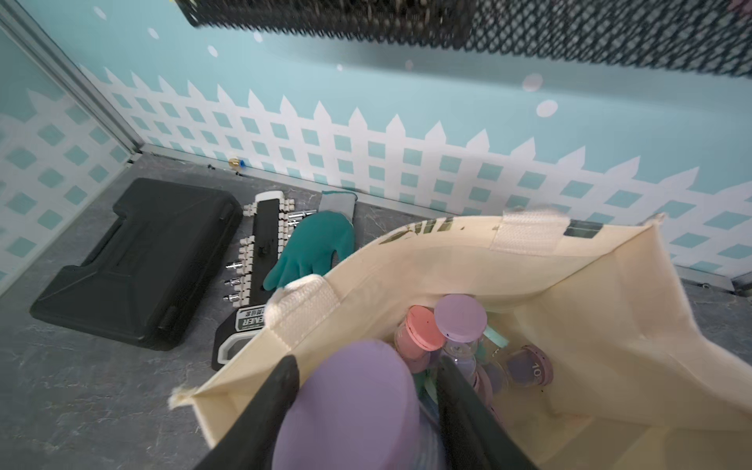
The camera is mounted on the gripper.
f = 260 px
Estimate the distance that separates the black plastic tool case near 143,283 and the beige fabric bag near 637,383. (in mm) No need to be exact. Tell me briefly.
Looks like 527 mm.
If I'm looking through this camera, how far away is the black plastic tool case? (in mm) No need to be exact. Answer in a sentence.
The black plastic tool case sits about 358 mm away.
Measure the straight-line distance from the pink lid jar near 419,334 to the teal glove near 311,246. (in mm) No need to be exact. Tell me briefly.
233 mm
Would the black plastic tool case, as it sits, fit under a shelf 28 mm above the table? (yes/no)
no
